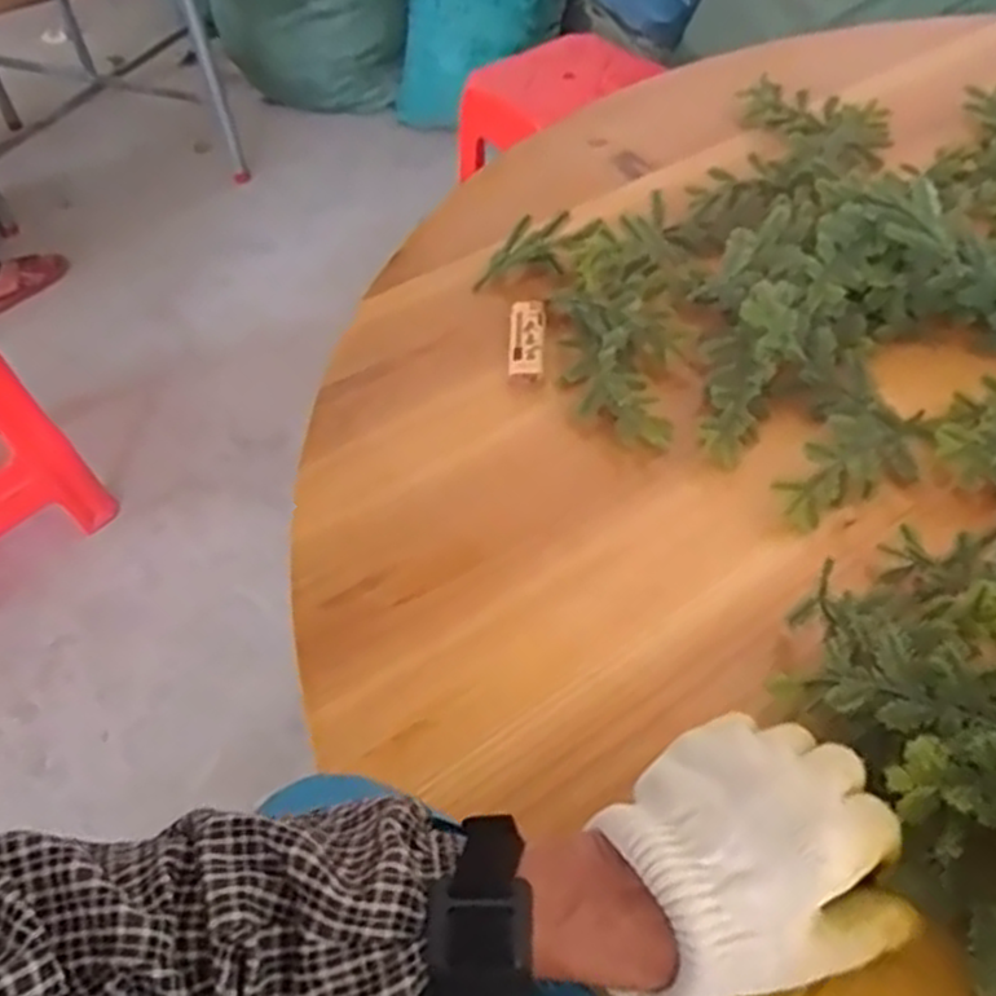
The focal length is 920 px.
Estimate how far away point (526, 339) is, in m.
0.613
